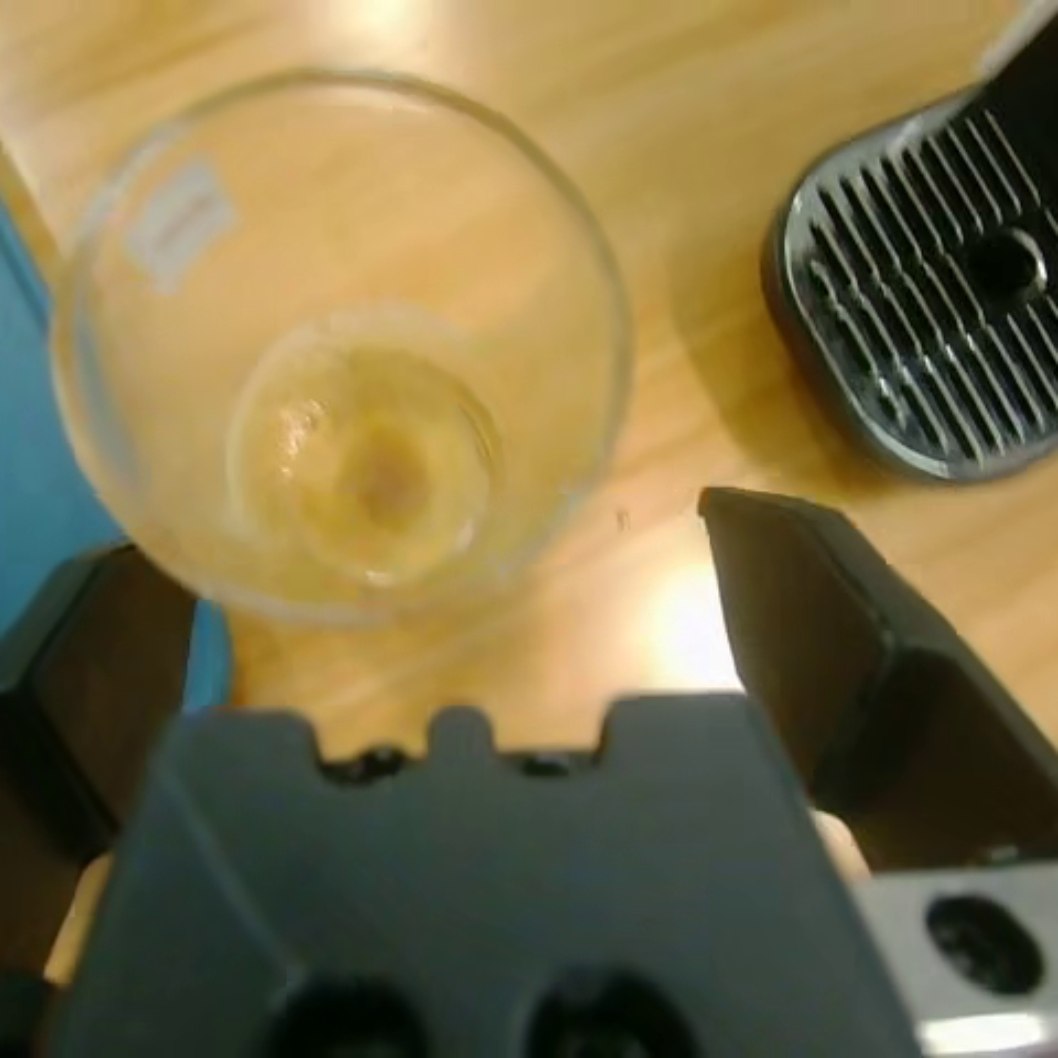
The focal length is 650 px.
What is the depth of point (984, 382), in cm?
14.8
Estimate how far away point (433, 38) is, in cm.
17.6
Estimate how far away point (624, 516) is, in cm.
16.6
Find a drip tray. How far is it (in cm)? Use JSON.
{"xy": [935, 296], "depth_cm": 15.0}
